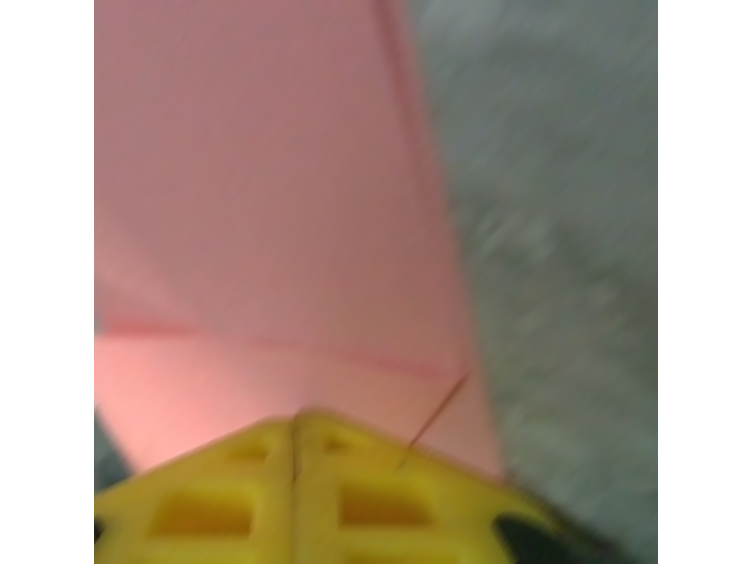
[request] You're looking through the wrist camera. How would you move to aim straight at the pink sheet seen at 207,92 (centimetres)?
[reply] left: 1.3 / up: 4.8
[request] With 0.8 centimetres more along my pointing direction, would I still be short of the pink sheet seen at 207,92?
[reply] Yep.
